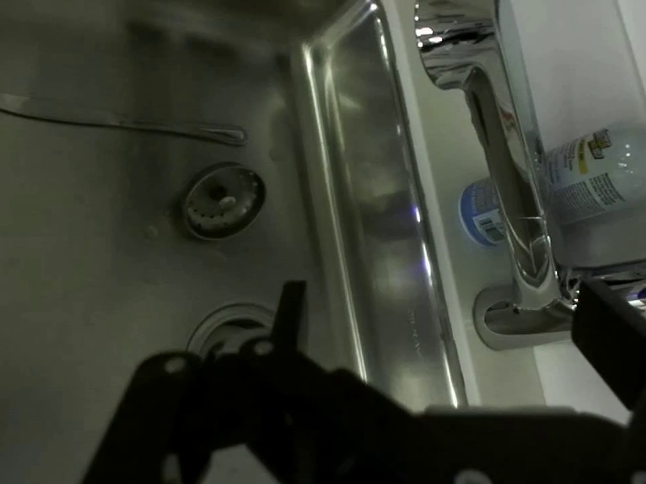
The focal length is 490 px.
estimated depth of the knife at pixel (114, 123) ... 0.48 m
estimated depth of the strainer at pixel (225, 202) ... 0.52 m
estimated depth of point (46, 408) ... 0.40 m
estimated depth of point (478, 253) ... 0.48 m
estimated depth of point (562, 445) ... 0.09 m
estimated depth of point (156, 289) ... 0.47 m
